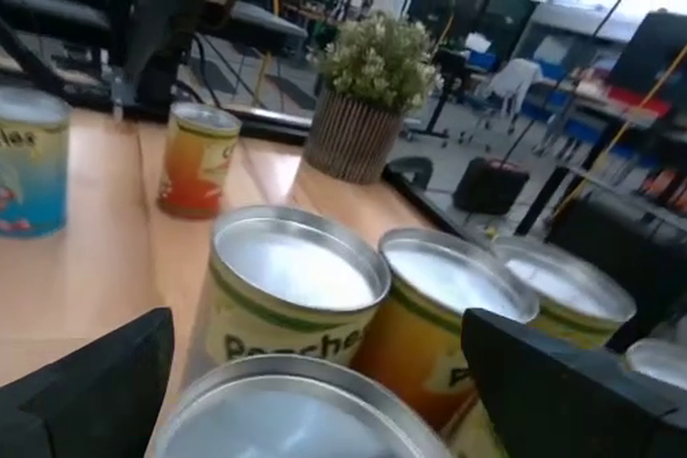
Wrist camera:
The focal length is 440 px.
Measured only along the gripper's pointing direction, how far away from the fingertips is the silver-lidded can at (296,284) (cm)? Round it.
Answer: 4 centimetres
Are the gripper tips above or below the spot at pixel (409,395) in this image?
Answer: above
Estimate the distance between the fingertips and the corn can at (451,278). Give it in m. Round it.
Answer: 0.10 metres
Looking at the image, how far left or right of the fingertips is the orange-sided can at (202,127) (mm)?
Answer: 84 millimetres left
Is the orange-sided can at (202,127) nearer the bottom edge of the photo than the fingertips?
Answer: no
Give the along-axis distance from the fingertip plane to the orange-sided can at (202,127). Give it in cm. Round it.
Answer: 31 centimetres
